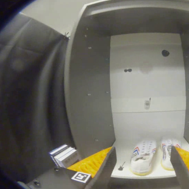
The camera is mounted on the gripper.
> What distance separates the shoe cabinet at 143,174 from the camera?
21.4 centimetres or so.
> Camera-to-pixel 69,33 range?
The camera is 101.3 centimetres from pixel 69,33.
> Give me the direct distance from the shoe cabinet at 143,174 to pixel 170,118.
32.3 centimetres
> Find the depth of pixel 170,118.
Looks like 40.5 centimetres.
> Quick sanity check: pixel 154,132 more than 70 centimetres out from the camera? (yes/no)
No.
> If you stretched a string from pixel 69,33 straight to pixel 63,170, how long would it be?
~125.6 centimetres
